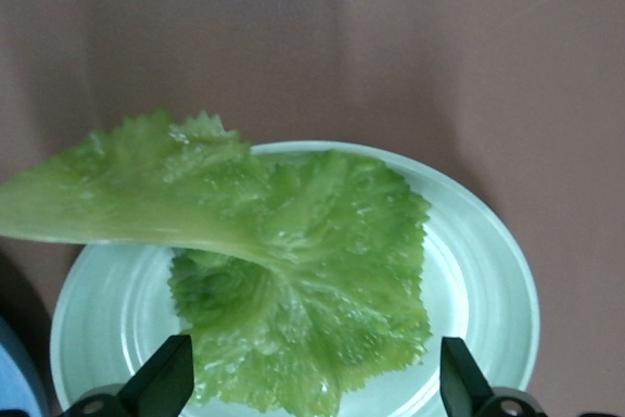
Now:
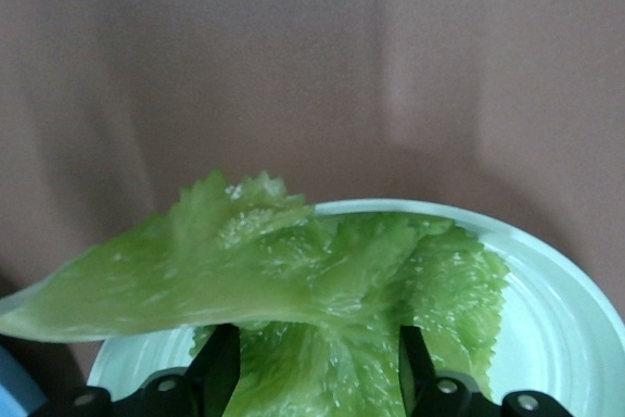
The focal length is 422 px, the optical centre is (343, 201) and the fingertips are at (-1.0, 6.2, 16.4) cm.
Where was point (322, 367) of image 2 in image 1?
[272, 308]
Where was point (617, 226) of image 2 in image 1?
[523, 172]
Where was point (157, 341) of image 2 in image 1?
[120, 279]
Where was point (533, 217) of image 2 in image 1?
[457, 166]
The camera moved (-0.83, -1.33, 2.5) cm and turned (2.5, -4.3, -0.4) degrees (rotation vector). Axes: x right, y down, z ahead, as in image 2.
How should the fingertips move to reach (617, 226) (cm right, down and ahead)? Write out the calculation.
Match in image 1: (523, 172)
Lens distortion: small
With the camera's turn undone = (523, 172) rotated by (-2.5, 4.3, 0.4) degrees = (561, 191)
Shift in x = 561 - 617 = -56 px
Pixels from centre = 561 - 343 = 218 px
Depth = (focal length * move right - pixels from centre * move ahead) / shift = (422 * (-0.83) - 218 * 2.5) / (-56) = (-350.26 - 545) / (-56) = -895.26 / (-56) = 16.0 cm
Right of the camera = (x - centre x) * depth / focal length = (617 - 343) * 16.0 / 422 = 10.4 cm
Down from the camera = (y - centre y) * depth / focal length = (226 - 201) * 16.0 / 422 = 0.9 cm
Offset = (right, down, depth) - fingertips = (10.4, 0.9, 16.0) - (-1.0, 6.2, 16.4) = (11.4, -5.3, -0.4) cm
Between the fingers? no
